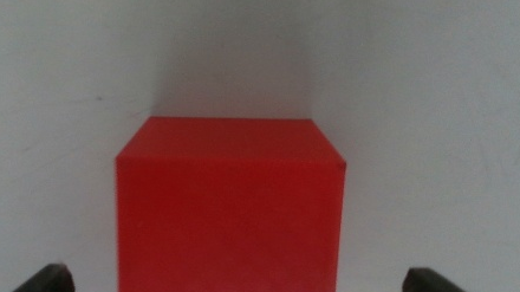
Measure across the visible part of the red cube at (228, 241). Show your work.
True size ≈ 4.5 cm
Edge pixels: (118, 238), (339, 244)
Apparent size = √((339 - 118)² + (244 - 238)²) = 221 px
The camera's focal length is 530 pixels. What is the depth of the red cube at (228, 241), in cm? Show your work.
Depth = focal length × true size / apparent size = 530 × 4.5 / 221 = 10.8 cm
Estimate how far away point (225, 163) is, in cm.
10.6
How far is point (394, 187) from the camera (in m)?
0.157
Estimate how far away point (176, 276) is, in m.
0.111
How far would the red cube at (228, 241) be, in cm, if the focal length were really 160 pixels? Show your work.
Depth = focal length × true size / apparent size = 160 × 4.5 / 221 = 3.3 cm
